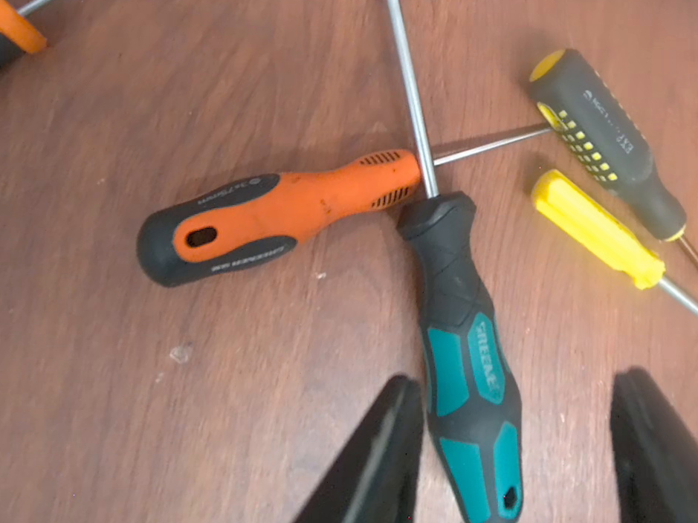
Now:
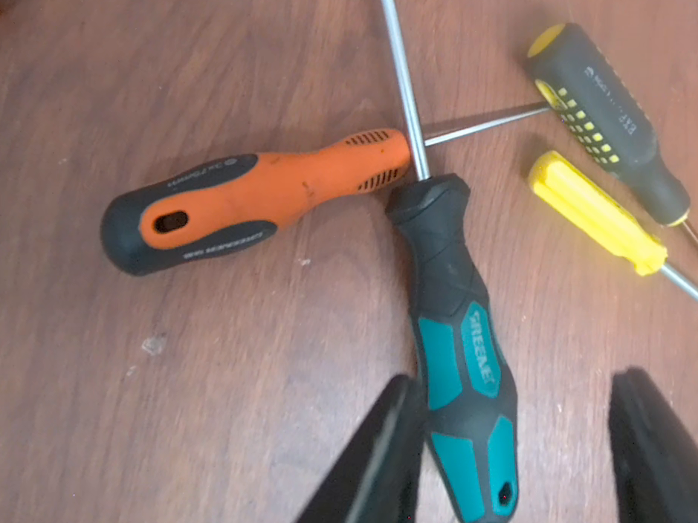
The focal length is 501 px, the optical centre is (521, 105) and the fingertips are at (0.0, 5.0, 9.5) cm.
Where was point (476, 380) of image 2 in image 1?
[482, 388]
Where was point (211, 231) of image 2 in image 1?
[237, 245]
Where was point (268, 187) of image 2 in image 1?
[289, 205]
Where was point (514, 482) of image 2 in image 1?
[519, 488]
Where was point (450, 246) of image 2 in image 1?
[457, 260]
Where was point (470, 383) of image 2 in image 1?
[477, 390]
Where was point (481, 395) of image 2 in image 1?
[487, 402]
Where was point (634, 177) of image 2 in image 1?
[632, 195]
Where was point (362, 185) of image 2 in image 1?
[375, 202]
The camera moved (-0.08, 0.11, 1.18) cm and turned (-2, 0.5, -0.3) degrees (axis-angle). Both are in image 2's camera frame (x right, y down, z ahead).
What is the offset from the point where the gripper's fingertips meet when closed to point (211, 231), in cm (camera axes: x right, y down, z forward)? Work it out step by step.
Same point in image 1: (237, 245)
Lens distortion: small
Without the rotation = (237, 245) rotated by (2, -0.5, 0.3) degrees = (233, 225)
Parallax in x = 233 − 211 = 22 px
Pixels from centre = 233 − 521 = -288 px
Depth = (focal length × move right − pixels from centre × move ahead) ÷ parallax = (501 × (-0.08) − (-288) × 1.18) ÷ 22 = (-40.08 − (-339.84)) ÷ 22 = 299.76 ÷ 22 = 13.6 cm
Right of the camera ≈ -8.4 cm
Down from the camera ≈ 3.2 cm
From the fingertips = (right, down, depth) − fingertips = (-8.4, 3.2, 13.6) − (0.0, 5.0, 9.5) = (-8.4, -1.8, 4.1) cm
Between the fingers? no
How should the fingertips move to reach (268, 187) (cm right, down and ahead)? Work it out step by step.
Same point in image 1: (289, 205)
Lens distortion: small
Without the rotation = (289, 205) rotated by (2, -0.5, 0.3) degrees = (285, 186)
Parallax in x = 285 − 268 = 17 px
Pixels from centre = 285 − 521 = -236 px
Depth = (focal length × move right − pixels from centre × move ahead) ÷ parallax = (501 × (-0.08) − (-236) × 1.18) ÷ 17 = (-40.08 − (-278.48)) ÷ 17 = 238.4 ÷ 17 = 14.0 cm
Right of the camera ≈ -7.1 cm
Down from the camera ≈ 2.1 cm
From the fingertips = (right, down, depth) − fingertips = (-7.1, 2.1, 14.0) − (0.0, 5.0, 9.5) = (-7.1, -2.9, 4.5) cm
Between the fingers? no
